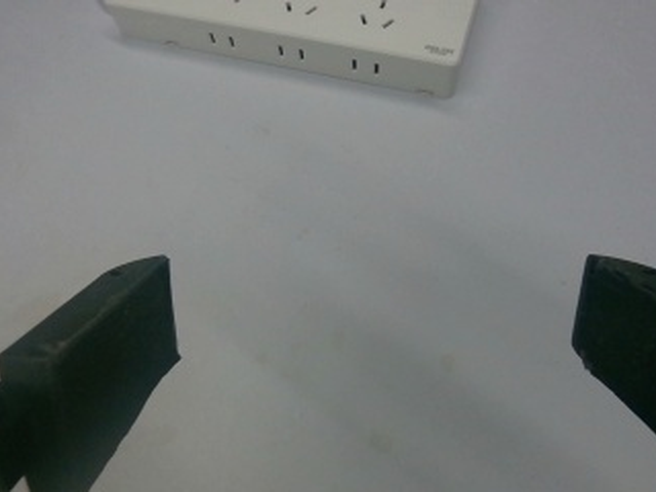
The picture puts the surface at [130, 93] at a depth of twenty-six centimetres.
The picture puts the surface at [113, 185] at a depth of twenty-three centimetres.
The picture puts the surface at [259, 62] at a depth of twenty-six centimetres.
The picture puts the surface at [320, 228] at a depth of twenty-one centimetres.
The picture puts the surface at [308, 134] at a depth of twenty-four centimetres.
The picture puts the surface at [538, 173] at a depth of twenty-two centimetres.
Measured from the camera, the surface at [642, 460] is sixteen centimetres away.
